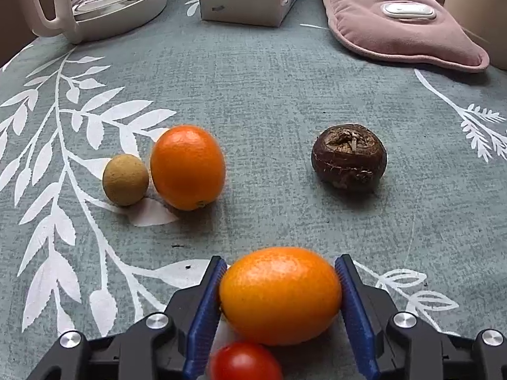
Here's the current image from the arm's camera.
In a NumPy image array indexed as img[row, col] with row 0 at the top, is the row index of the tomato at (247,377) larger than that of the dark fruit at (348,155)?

yes

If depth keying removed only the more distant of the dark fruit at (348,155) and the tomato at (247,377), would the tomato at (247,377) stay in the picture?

yes

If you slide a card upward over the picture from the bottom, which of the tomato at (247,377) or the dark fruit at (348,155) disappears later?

the dark fruit

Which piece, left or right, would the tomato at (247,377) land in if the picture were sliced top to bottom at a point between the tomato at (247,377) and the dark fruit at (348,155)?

left

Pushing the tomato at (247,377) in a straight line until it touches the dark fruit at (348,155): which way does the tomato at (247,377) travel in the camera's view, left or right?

right

